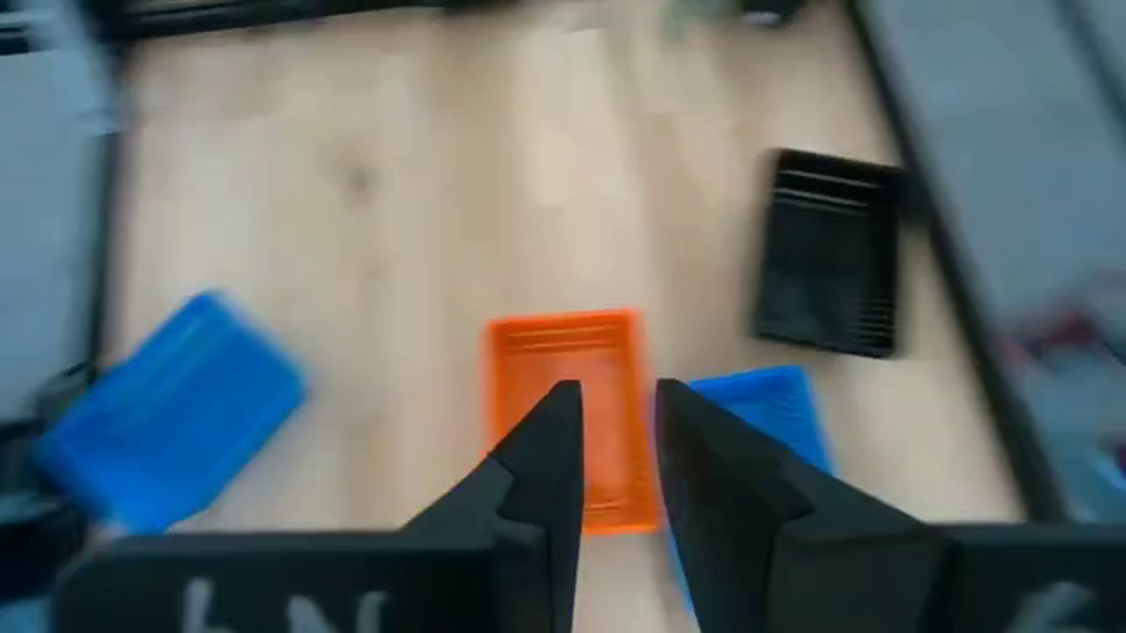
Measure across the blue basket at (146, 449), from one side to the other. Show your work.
Actual size ≈ 11.8 cm
Edge pixels: (119, 366), (231, 477)
Size in the image = √((231 - 119)² + (477 - 366)²) = 158 px
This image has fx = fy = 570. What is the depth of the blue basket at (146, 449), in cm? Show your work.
Distance = focal length · actual size / size in the image = 570 · 11.8 / 158 = 42.6 cm
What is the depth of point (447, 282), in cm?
50.2
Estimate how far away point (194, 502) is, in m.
0.425
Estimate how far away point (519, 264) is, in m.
0.507
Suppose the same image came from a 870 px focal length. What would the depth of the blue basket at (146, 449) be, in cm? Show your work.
Distance = focal length · actual size / size in the image = 870 · 11.8 / 158 = 65.0 cm
